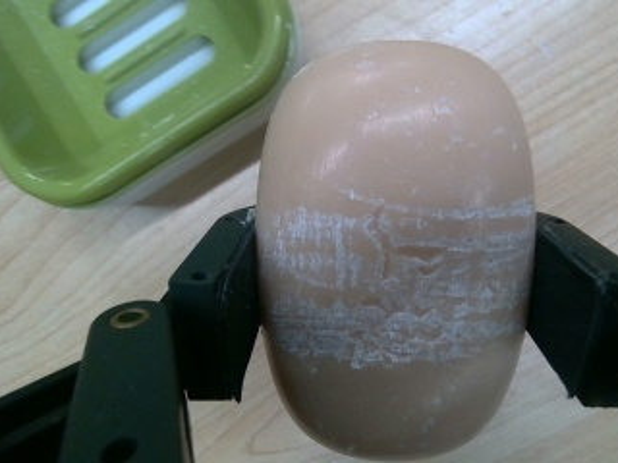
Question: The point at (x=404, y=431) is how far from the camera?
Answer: Maybe 7.4cm.

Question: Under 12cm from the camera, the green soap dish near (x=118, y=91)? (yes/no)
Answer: no

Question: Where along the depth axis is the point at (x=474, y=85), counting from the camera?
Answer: About 6.8cm.

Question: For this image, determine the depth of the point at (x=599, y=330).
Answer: 6.1cm or so.

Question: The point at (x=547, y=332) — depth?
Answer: Estimated at 7.3cm.

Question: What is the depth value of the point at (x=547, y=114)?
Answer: That's 14.0cm.

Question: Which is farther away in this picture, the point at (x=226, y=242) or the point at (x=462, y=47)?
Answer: It's the point at (x=462, y=47).

